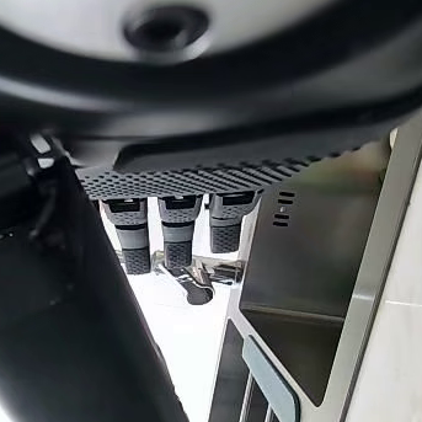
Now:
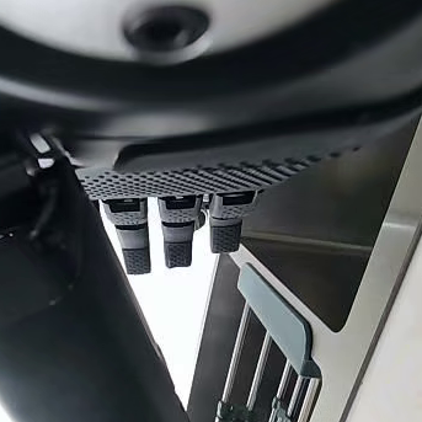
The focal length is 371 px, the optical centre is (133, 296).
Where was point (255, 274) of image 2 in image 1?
[256, 347]
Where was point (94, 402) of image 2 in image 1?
on the gripper
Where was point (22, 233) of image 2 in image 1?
on the gripper
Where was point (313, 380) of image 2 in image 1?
out of view
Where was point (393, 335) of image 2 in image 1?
[355, 411]
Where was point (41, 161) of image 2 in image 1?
on the gripper
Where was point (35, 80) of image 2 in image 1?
on the gripper
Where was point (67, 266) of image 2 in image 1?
on the gripper
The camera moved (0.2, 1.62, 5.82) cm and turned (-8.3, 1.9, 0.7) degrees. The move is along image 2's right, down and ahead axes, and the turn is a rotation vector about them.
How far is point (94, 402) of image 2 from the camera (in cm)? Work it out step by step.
Match in image 1: it moves with the camera, so can't triangulate
Estimated depth ≈ 7.2 cm
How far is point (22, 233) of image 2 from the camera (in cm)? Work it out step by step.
Match in image 1: it moves with the camera, so can't triangulate
Estimated depth ≈ 5.8 cm
